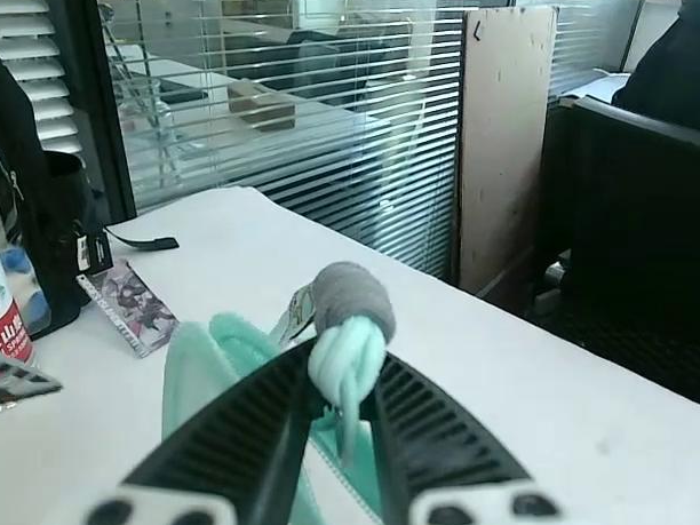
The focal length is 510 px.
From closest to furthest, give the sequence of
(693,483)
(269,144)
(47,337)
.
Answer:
(693,483)
(47,337)
(269,144)

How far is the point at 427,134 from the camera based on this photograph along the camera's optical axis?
44.35 inches

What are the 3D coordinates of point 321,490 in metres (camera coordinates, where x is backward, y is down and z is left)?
(-0.358, 0.158, 0.019)

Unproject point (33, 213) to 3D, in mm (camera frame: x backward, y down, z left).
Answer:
(-465, -43, 279)

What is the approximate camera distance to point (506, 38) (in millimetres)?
1030

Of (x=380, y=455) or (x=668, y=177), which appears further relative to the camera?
(x=668, y=177)

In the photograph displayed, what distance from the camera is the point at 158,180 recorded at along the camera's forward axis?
754 millimetres

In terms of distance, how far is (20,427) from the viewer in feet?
1.306

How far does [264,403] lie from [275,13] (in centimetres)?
80.7

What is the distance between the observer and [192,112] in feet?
2.503

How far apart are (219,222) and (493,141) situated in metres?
0.665

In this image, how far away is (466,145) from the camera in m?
1.040

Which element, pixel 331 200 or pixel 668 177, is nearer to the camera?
pixel 668 177

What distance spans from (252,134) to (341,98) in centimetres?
19.6

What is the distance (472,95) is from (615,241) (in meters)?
0.497

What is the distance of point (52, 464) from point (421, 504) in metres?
0.381

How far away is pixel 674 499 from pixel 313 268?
0.403 meters

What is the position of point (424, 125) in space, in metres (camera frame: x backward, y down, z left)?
(-1.114, -0.297, -0.162)

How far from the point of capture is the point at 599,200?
0.616 m

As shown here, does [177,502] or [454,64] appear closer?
[177,502]

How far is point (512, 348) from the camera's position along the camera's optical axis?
0.486 m

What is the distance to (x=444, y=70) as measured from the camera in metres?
1.094

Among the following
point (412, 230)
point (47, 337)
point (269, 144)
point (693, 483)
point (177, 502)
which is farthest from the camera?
point (412, 230)
